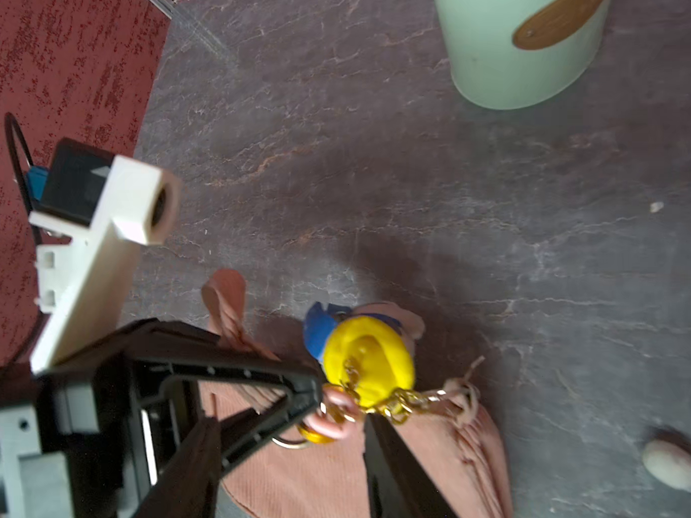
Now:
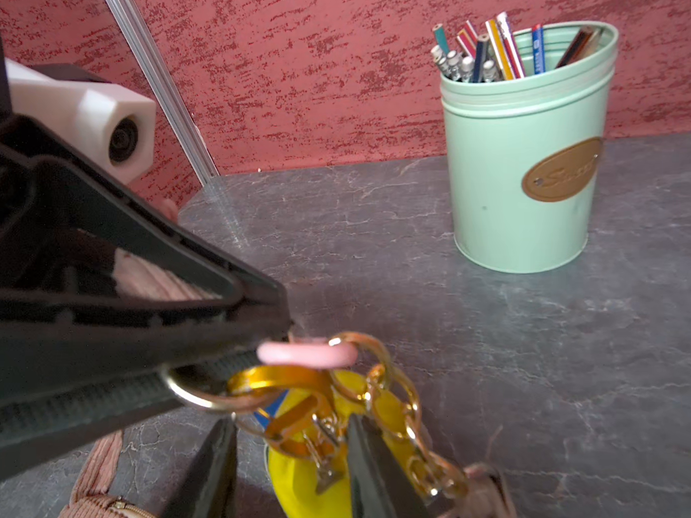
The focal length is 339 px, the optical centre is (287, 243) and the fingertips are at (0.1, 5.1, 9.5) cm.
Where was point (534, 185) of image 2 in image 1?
[526, 38]
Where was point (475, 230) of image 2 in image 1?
[467, 77]
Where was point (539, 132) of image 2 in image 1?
out of view
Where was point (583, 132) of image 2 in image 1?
out of view
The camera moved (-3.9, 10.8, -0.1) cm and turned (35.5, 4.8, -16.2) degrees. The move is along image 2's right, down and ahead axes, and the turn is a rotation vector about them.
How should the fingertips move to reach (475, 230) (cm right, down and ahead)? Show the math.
In image 1: (467, 77)
Lens distortion: small, but non-square pixels can throw off triangulation
Estimated depth ~ 29.6 cm
Right of the camera = (x - centre x) * depth / focal length = (475 - 287) * 29.6 / 339 = 16.4 cm
Down from the camera = (y - centre y) * depth / focal length = (230 - 243) * 29.6 / 339 = -1.1 cm
Offset = (right, down, depth) - fingertips = (16.4, -1.1, 29.6) - (0.1, 5.1, 9.5) = (16.3, -6.2, 20.1) cm
Would the fingertips close on that exact spot? no
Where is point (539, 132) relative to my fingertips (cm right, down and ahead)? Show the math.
In image 1: out of view, so can't triangulate
Estimated depth ~ 22.4 cm
Right of the camera ~ 16.7 cm
Down from the camera ~ -6.9 cm
Offset = (right, down, depth) - fingertips = (16.7, -6.9, 22.4) - (0.1, 5.1, 9.5) = (16.6, -12.0, 12.9) cm
Would the fingertips close on that exact spot? no
